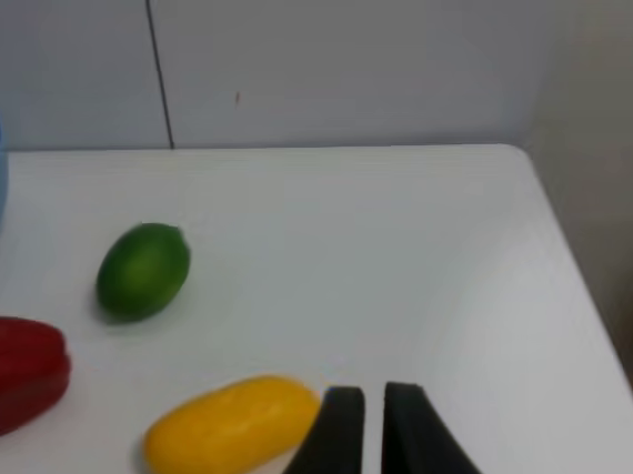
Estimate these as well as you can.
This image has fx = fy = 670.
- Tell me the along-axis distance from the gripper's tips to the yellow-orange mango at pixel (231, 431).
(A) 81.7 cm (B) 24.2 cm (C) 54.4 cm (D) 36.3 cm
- (B) 24.2 cm
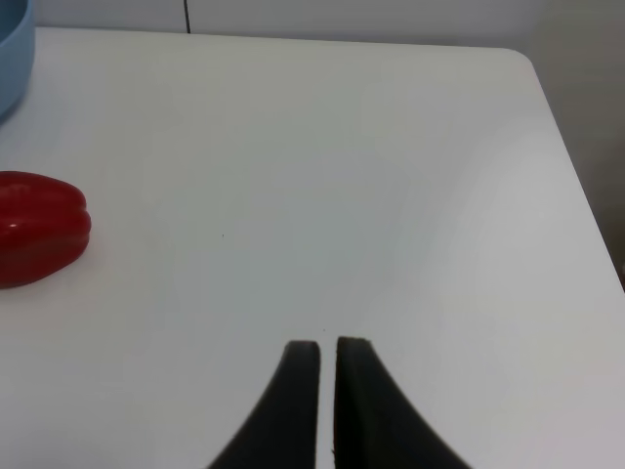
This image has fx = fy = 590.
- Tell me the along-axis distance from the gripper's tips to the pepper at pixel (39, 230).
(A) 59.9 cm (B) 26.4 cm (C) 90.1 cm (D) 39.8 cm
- (B) 26.4 cm
